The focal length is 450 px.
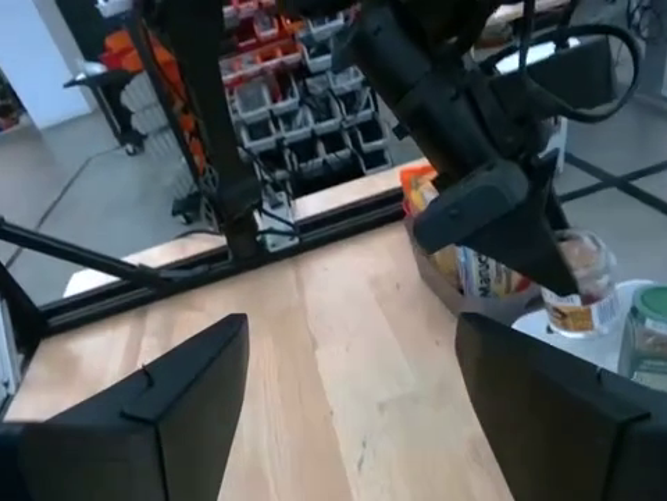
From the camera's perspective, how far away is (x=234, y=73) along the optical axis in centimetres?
218.4

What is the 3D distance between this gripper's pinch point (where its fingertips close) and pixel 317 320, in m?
0.474

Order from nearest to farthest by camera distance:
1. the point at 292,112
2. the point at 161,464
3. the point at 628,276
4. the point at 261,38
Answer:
the point at 161,464, the point at 628,276, the point at 261,38, the point at 292,112

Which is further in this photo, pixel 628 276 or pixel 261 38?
pixel 261 38

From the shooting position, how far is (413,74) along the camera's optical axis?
0.265 m

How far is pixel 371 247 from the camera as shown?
68.5 cm

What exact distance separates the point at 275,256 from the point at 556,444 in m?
0.650

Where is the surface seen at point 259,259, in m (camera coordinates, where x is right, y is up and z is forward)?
(-0.118, -0.014, 0.706)

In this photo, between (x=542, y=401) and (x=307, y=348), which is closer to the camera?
(x=542, y=401)

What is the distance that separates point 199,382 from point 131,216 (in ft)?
10.780

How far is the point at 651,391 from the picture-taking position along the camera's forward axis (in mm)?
70

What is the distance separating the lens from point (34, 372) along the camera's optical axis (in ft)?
2.062

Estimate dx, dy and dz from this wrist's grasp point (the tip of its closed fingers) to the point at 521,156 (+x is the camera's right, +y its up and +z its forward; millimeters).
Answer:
(105, 74, 160)

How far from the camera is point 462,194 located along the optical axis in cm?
22.0

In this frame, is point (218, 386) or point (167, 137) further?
point (167, 137)

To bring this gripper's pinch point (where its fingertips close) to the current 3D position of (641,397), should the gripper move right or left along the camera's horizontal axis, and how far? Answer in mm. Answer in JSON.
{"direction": "right", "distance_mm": 41}

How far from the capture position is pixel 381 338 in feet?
1.727

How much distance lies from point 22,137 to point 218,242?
5.503 m

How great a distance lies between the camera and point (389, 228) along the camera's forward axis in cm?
71.2

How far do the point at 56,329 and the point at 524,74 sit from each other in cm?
73.2

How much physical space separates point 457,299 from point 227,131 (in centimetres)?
34.9

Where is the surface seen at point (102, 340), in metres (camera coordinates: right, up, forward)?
(-0.347, -0.134, 0.653)

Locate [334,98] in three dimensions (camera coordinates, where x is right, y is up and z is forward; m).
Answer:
(0.000, 0.777, 2.313)

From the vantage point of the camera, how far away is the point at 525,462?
0.265 ft

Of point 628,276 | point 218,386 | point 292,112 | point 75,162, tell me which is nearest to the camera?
point 218,386

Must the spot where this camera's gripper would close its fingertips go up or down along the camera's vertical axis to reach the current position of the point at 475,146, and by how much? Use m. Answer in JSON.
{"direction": "up", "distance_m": 0.079}

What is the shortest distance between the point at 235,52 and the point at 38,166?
3.277 meters
